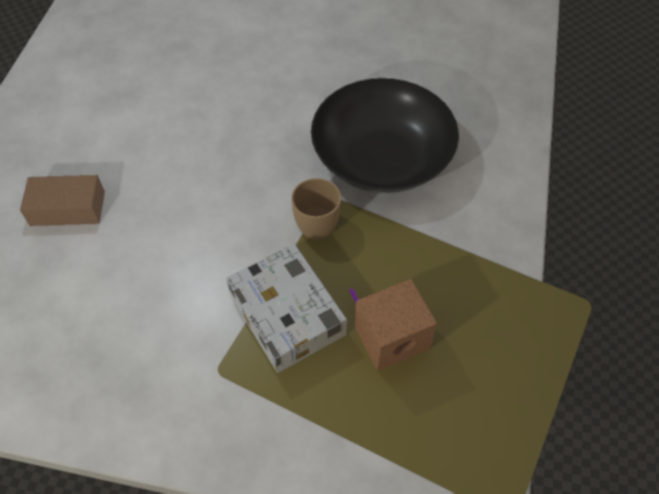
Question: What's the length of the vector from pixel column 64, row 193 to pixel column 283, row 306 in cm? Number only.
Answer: 30

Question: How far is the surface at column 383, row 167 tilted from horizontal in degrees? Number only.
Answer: 0

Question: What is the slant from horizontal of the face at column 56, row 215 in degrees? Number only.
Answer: 90

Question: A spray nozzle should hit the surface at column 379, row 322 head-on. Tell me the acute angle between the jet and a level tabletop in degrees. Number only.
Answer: 90

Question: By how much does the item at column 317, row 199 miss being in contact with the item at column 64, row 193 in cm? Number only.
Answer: 23

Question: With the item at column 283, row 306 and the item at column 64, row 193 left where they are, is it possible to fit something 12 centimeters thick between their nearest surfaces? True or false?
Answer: True.

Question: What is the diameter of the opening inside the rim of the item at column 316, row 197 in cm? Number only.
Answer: 5

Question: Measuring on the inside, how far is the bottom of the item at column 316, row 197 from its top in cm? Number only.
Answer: 5

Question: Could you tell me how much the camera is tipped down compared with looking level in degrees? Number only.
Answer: 57

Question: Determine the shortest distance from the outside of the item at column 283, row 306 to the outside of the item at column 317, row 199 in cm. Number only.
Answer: 3

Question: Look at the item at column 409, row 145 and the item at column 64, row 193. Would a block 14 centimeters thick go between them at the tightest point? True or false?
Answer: True.

